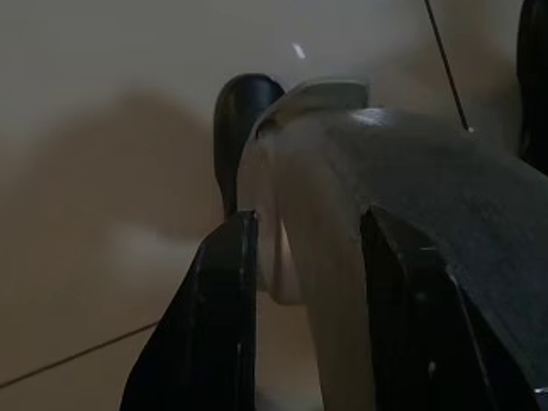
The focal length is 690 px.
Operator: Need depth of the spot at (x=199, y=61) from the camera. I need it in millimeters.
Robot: Estimated at 599 millimeters.
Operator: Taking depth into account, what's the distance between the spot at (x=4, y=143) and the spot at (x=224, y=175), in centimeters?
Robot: Looks like 19.2 centimeters.
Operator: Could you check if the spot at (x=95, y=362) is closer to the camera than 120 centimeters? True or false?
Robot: True.
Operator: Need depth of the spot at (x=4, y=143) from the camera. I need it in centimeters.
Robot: It's roughly 59.1 centimeters from the lens.
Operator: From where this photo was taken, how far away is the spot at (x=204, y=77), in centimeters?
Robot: Close to 60.3 centimeters.
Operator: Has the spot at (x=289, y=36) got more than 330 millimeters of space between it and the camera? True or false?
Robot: True.
